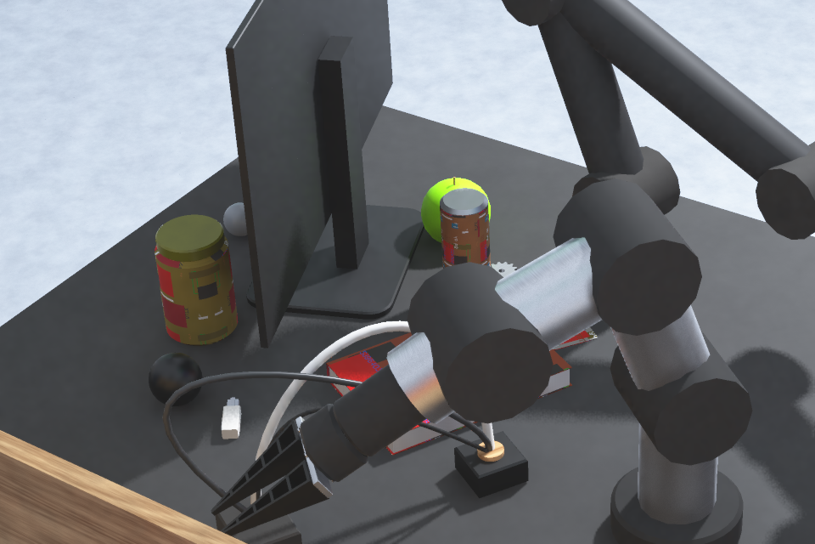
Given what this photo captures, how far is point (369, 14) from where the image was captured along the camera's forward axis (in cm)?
234.4

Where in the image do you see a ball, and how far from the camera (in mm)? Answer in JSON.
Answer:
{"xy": [174, 377], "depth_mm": 2065}

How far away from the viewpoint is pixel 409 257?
2.29 m

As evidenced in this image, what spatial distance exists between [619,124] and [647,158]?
0.06 m

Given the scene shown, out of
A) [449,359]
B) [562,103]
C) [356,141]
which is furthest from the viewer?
[562,103]

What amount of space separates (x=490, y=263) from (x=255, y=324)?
0.27m

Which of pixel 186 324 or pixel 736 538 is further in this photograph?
pixel 186 324

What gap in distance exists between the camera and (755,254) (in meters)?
2.28

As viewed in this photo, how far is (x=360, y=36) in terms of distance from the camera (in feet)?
7.58

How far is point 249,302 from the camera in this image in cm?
224.5

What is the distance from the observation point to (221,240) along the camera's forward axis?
213.6 centimetres

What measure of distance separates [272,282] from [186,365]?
0.433 feet

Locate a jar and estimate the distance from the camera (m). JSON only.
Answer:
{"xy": [195, 280], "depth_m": 2.132}

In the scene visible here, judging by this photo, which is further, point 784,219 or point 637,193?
point 784,219

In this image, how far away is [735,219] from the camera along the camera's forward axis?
2339 mm

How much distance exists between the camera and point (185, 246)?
2123mm

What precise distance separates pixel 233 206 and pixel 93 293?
0.20 metres

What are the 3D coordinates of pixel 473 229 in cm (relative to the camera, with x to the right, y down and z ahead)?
(7.1, -4.6, 215.0)

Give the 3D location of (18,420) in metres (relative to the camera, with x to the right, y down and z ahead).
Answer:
(-0.411, 0.156, 2.096)
